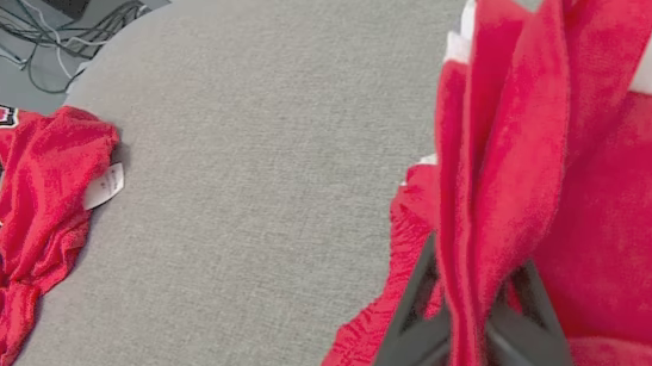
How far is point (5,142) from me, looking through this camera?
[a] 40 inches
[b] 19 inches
b
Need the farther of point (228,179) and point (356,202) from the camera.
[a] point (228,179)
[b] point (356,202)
a
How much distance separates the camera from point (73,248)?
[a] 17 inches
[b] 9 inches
a
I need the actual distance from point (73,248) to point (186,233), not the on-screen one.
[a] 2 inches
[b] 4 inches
b
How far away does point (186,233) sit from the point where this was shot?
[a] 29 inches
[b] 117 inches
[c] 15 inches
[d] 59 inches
c
